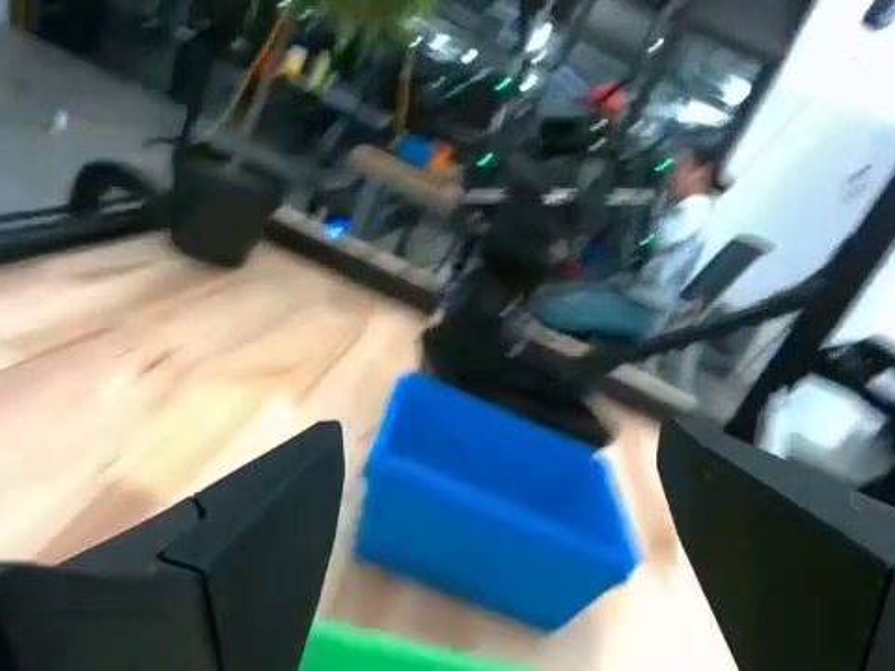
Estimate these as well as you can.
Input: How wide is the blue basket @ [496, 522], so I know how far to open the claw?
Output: 0.146m
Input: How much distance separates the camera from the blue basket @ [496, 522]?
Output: 0.299m
